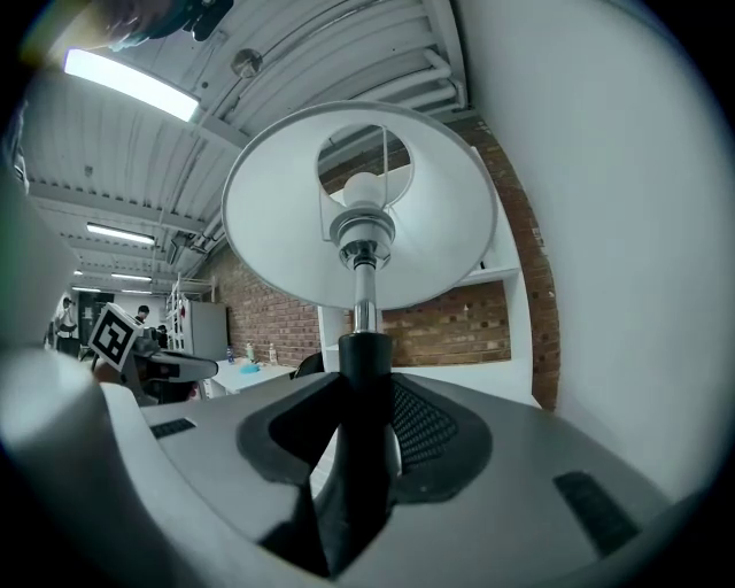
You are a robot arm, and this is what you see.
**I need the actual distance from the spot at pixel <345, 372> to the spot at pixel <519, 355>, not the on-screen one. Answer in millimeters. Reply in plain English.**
The distance from the spot at pixel <345, 372> to the spot at pixel <519, 355> is 890 mm.

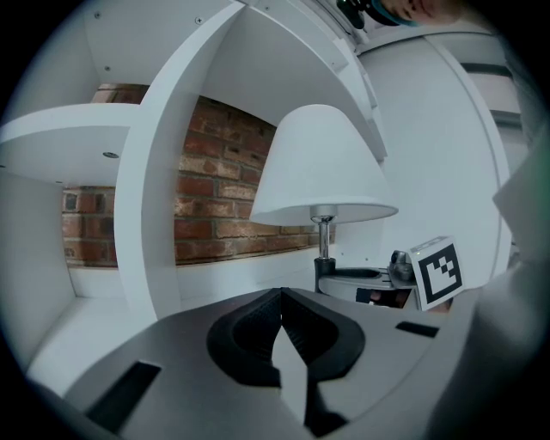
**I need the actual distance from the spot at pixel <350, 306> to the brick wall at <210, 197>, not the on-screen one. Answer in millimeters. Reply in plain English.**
The distance from the spot at pixel <350, 306> to the brick wall at <210, 197> is 373 mm.

